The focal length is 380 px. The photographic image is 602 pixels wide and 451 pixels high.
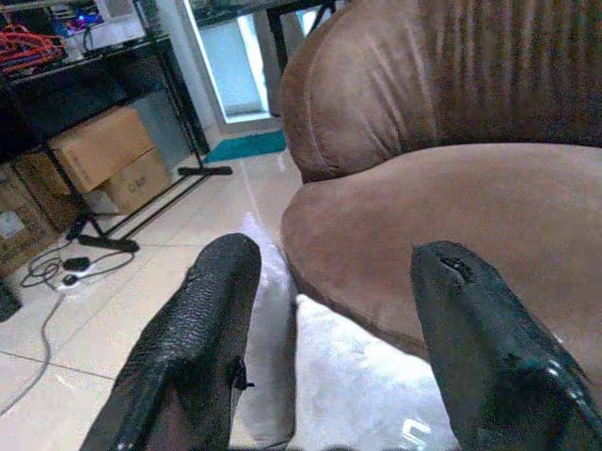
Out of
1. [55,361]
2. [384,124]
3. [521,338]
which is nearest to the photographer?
[521,338]

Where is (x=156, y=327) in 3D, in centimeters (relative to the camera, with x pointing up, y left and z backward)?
(-1.7, 2.5, -6.4)

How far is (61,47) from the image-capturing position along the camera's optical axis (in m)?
1.43

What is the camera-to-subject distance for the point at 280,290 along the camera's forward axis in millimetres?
606

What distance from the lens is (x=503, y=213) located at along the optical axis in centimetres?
52.1

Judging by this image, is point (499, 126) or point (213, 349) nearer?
point (213, 349)

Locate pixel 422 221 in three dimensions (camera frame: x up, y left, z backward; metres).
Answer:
(0.006, -0.169, -0.551)

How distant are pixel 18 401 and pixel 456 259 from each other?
52.01 inches

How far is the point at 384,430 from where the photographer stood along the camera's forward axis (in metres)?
0.40

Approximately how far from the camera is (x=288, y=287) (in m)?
0.62

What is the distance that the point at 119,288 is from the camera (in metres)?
1.35

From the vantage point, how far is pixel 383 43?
30.17 inches

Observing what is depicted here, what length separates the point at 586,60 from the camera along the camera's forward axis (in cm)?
64.1

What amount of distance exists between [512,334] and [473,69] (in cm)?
80.7

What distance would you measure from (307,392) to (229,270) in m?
0.47

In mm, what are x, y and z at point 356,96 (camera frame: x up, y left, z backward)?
(256, -100, -760)

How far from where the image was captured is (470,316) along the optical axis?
0.226 feet

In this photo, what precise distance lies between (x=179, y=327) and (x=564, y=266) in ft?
1.60

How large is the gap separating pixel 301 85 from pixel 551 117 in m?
0.47

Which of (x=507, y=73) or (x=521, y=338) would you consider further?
(x=507, y=73)

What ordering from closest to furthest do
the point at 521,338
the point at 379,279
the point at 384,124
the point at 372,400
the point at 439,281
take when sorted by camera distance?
the point at 521,338
the point at 439,281
the point at 372,400
the point at 379,279
the point at 384,124

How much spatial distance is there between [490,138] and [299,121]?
392mm

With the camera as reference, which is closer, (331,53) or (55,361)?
(331,53)
